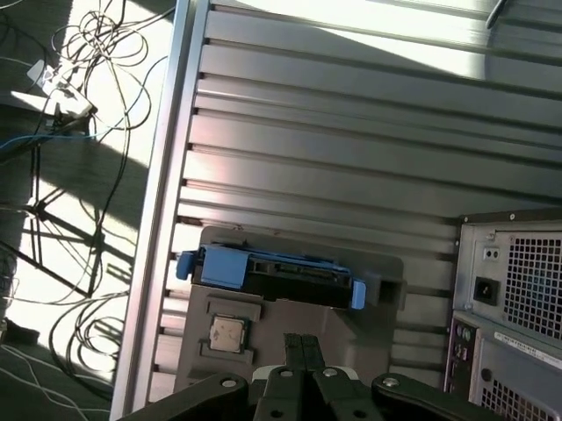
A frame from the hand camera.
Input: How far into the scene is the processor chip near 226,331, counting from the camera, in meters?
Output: The camera is 0.348 m from the processor chip near 226,331.
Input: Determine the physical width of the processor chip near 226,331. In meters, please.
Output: About 0.034 m.
